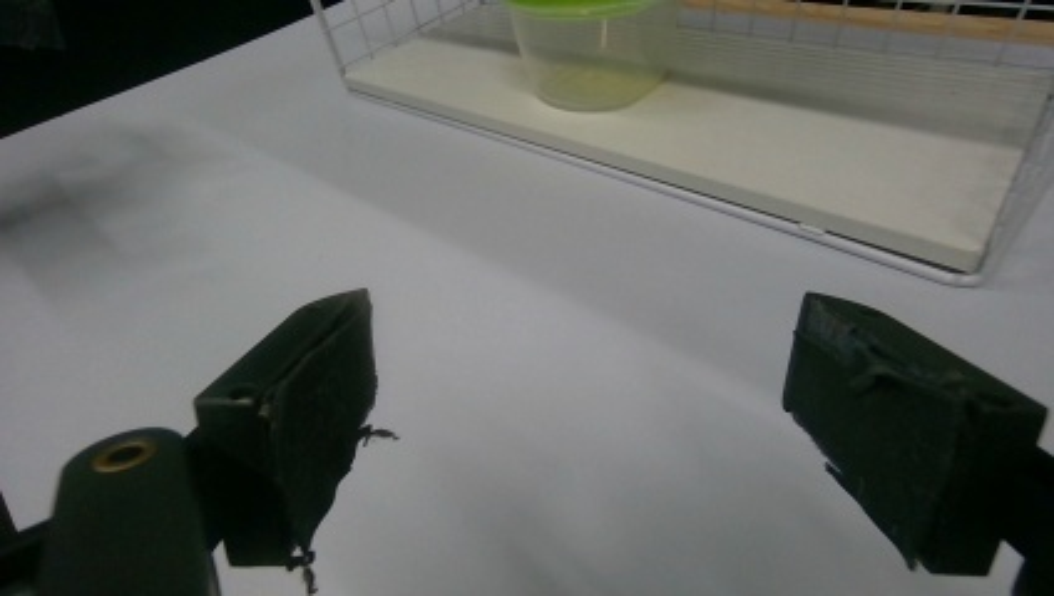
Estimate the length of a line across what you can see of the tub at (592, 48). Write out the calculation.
Real span ~ 8.2 cm
Opposite edges: (520, 55), (669, 55)
Apparent span = 669 - 520 = 149 px
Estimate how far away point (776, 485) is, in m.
0.157
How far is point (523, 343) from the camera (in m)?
0.209
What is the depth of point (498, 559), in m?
0.153
